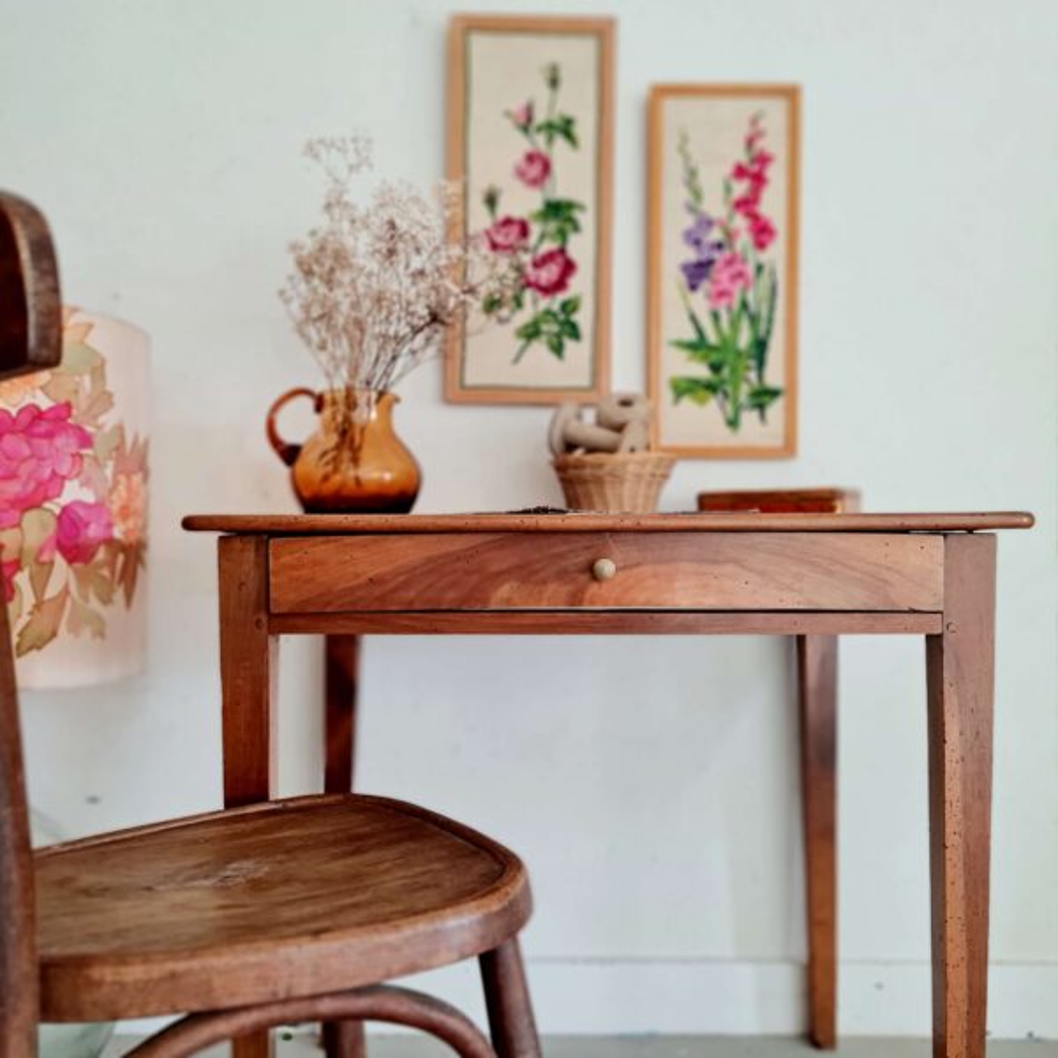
How much farther from the viewer is the wooden farm table @ column 670, row 598 than the chair seat @ column 265, row 907? Measure in cm. Digits only.
Answer: 26
How much farther from the viewer is the woven wicker basket @ column 614, row 480 than the table top @ column 593, row 519? Measure in cm. Digits only.
Answer: 27
Find the real distance, not the image one, between the table top @ column 593, row 519 and the woven wicker basket @ column 614, row 480. Measure in cm. Digits only.
Answer: 28
Depth of the table drawer @ column 588, row 581 from the viewer? Measure in cm. Digits only.
Answer: 151
How much distance separates the camera from the dried flower arrangement @ column 379, row 274? Measure in cm. Digits only.
Answer: 180
Which lies at a shorter distance from the camera: pixel column 1043, row 741 or pixel column 656, row 547?
Answer: pixel column 656, row 547
Please tell me the depth of pixel column 603, row 245 as seen from the camera. Measure in cm. Digits only.
Answer: 202
Range to pixel column 1043, row 748? Measure in cm. Digits only.
Answer: 204
